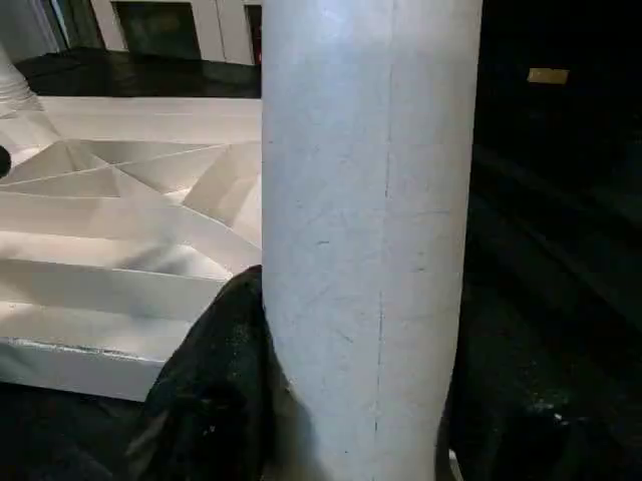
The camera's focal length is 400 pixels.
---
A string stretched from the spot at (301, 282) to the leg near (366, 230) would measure 1.5 cm.
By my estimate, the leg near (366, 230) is 6.3 cm from the camera.
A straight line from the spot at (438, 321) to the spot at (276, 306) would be 3.0 cm long.
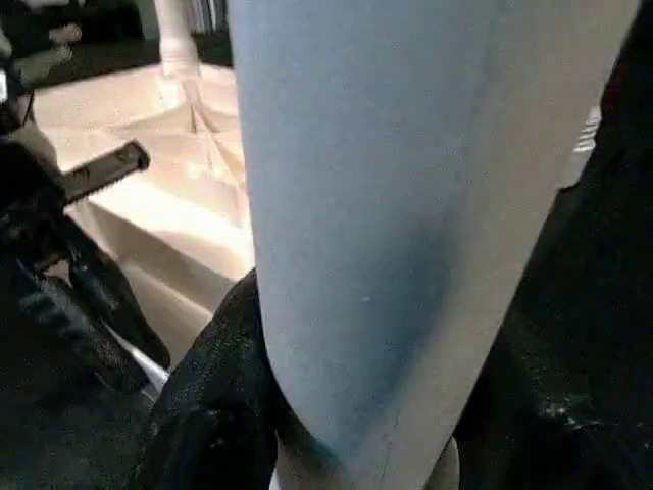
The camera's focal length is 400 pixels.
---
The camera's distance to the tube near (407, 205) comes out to 4.6 cm.
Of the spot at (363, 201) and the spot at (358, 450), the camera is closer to the spot at (363, 201).
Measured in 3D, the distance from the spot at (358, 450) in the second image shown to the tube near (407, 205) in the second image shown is 4.8 cm.
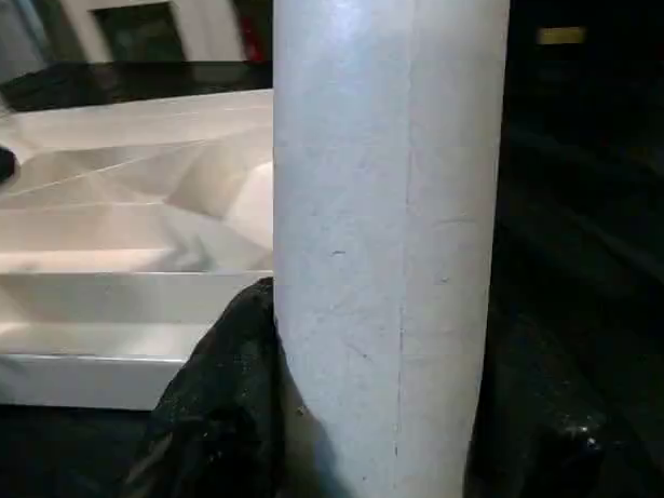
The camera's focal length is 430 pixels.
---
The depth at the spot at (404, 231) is 6.5 cm.
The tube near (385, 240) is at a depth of 6.6 cm.
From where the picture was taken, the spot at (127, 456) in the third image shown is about 15.0 cm away.
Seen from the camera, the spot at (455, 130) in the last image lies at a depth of 6.4 cm.
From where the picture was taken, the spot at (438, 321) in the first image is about 7.0 cm away.
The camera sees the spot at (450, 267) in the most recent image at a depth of 6.8 cm.
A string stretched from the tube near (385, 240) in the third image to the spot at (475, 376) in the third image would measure 3.1 cm.
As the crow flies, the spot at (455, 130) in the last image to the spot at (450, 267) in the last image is 2.1 cm.
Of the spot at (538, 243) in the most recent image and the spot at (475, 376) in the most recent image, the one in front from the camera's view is the spot at (475, 376) in the most recent image.
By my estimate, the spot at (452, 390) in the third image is 7.1 cm from the camera.
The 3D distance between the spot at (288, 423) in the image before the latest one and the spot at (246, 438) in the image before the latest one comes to 1.4 cm.
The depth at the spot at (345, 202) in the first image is 6.3 cm.
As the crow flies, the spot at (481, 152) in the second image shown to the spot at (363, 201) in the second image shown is 1.4 cm.
